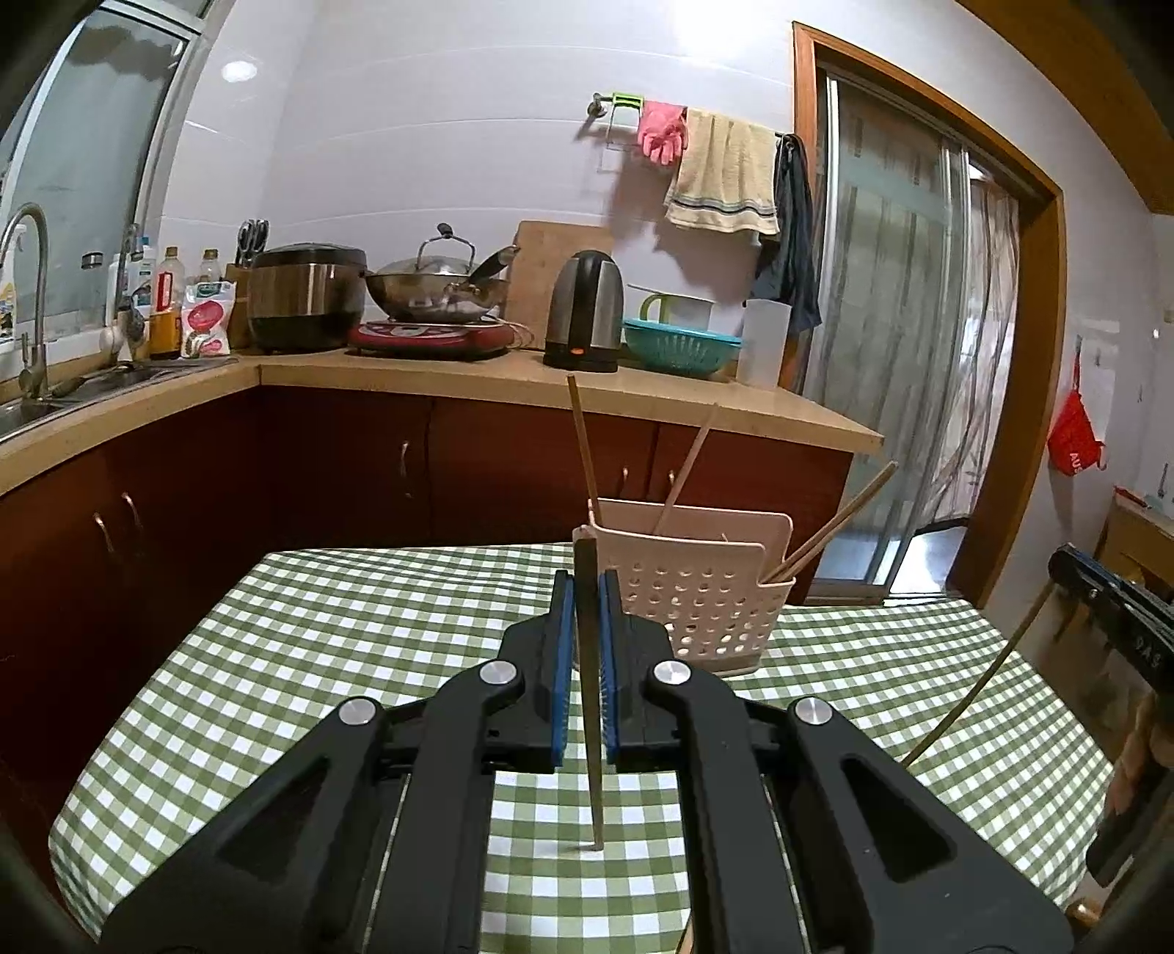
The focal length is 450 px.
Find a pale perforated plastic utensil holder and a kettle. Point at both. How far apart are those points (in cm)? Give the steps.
Pale perforated plastic utensil holder: pixel (695, 581), depth ≈ 33.9 cm
Kettle: pixel (585, 323), depth ≈ 78.4 cm
Offset in the image plane ≈ 36.5 cm
Depth offset = 78.4 - 33.9 = 44.5 cm
Straight-line distance = sqrt(offset in the image plane^2 + depth offset^2) = sqrt(36.5^2 + 44.5^2) = 57.6 cm
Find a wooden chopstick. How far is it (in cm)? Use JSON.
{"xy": [813, 548], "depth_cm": 35.5}
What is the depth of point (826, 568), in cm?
168.5
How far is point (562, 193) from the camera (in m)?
1.061
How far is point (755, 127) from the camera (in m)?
0.898
